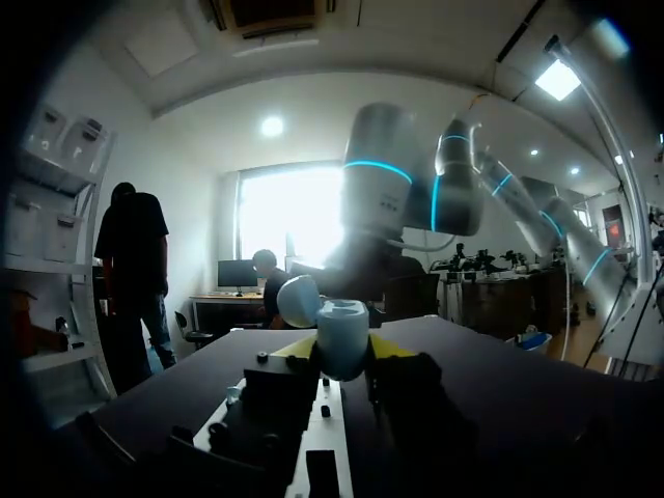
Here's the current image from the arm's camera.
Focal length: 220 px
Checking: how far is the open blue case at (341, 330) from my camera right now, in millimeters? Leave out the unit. 99
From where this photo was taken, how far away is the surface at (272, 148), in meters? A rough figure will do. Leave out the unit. 2.40
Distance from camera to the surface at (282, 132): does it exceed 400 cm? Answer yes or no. No.
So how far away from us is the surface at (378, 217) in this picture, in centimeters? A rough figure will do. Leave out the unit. 24
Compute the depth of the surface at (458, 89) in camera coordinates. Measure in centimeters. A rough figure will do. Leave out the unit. 145
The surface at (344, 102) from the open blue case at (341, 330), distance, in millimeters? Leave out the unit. 2227
